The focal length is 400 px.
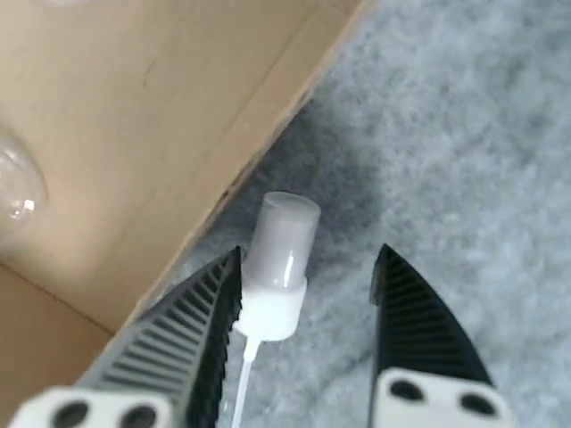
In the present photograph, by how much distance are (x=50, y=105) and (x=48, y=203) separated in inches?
1.56

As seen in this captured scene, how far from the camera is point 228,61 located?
0.146 metres

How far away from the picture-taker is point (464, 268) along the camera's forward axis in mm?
142

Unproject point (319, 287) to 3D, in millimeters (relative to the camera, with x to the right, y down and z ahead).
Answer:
(13, 26, 151)

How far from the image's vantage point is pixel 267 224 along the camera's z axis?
0.427 ft

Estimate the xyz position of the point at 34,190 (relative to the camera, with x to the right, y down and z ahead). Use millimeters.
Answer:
(-102, -11, 165)

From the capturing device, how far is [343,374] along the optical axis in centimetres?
16.0

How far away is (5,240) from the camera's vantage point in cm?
16.8

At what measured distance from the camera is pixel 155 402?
74 millimetres

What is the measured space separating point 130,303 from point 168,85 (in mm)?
93

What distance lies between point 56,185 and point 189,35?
0.267 feet

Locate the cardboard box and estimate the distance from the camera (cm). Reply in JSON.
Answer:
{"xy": [133, 115], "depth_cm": 15.5}

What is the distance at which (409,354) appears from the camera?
87 mm

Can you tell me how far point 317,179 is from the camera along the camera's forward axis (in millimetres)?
142

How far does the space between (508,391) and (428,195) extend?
83 mm
